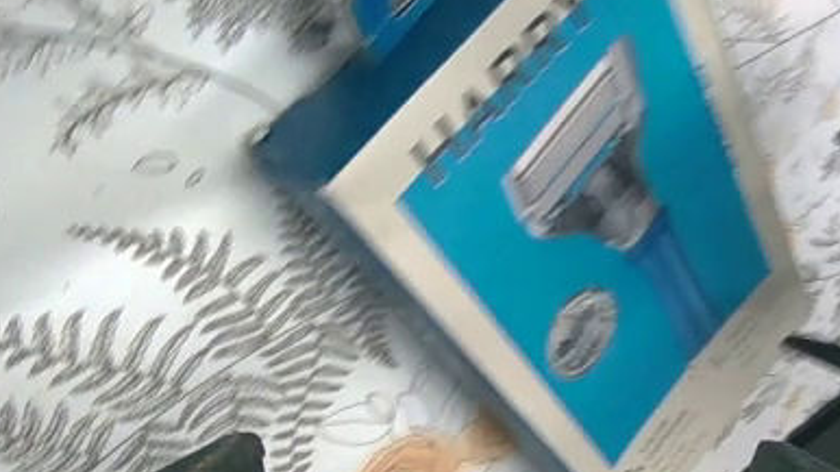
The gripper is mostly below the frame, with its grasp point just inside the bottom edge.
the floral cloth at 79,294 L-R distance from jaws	3.7 inches to the left
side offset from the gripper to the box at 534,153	0.2 inches to the right
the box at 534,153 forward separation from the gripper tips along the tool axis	3.5 inches
